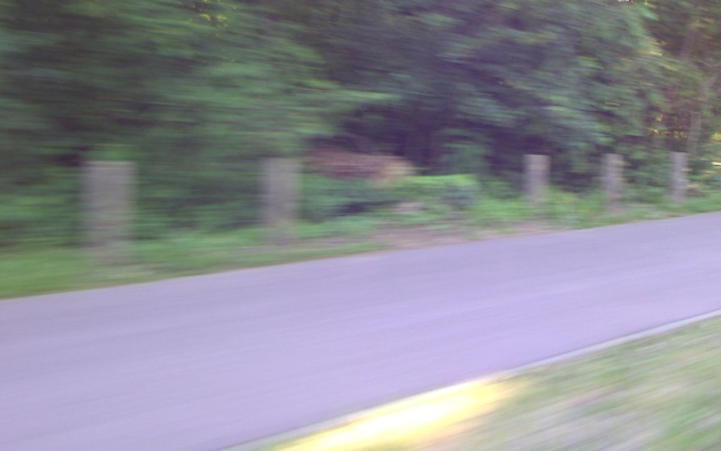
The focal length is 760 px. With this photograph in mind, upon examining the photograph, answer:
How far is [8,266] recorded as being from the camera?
6.55 meters

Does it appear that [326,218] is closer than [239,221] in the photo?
No

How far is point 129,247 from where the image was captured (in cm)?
697

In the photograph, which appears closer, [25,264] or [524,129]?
[25,264]

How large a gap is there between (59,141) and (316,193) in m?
2.97

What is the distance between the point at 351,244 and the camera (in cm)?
799

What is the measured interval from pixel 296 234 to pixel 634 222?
470 centimetres

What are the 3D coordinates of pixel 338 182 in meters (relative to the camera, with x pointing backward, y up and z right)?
(-10.46, 0.57, -0.28)

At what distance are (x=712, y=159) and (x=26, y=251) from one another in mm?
11631

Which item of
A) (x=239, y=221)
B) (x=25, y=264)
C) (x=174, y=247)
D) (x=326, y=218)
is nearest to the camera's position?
(x=25, y=264)

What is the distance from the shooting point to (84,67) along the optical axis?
8.63 meters

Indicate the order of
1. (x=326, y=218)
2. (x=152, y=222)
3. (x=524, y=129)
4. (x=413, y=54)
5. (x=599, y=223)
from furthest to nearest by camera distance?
1. (x=413, y=54)
2. (x=524, y=129)
3. (x=599, y=223)
4. (x=326, y=218)
5. (x=152, y=222)

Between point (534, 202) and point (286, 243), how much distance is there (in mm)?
3639

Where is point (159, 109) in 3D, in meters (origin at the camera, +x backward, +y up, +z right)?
(-9.84, 1.42, -2.51)

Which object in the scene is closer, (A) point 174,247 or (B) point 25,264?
(B) point 25,264

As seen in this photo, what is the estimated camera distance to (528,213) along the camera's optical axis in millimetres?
9648

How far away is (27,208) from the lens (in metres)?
8.45

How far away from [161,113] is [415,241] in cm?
294

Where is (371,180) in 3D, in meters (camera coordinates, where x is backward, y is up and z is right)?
(-9.71, 0.55, 0.15)

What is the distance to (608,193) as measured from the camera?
10.7 metres

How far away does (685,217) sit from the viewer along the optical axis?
415 inches

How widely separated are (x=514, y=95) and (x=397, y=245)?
398cm

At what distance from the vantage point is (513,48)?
10.5m
